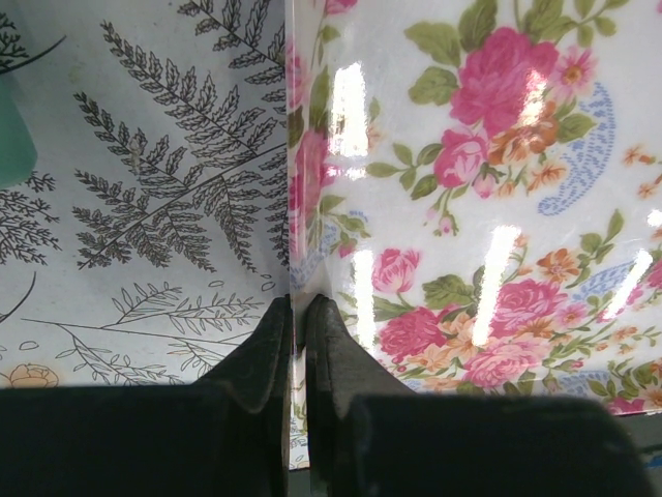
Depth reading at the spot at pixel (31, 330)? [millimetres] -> 145 millimetres
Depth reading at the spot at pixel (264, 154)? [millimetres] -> 119 millimetres
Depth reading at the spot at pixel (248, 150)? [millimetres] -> 117 millimetres
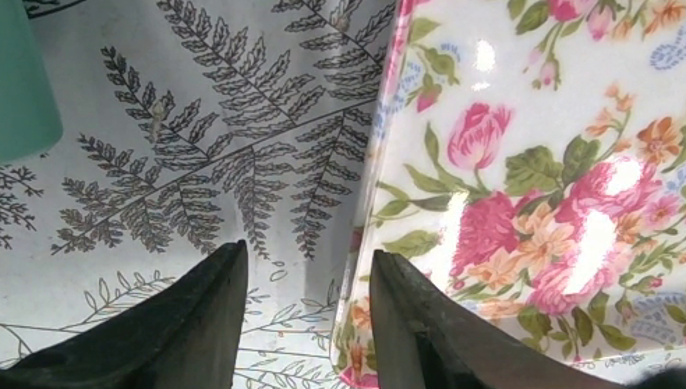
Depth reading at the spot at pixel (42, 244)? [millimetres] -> 139 millimetres
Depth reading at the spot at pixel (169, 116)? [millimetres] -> 129 millimetres
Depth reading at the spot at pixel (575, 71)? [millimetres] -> 148 millimetres
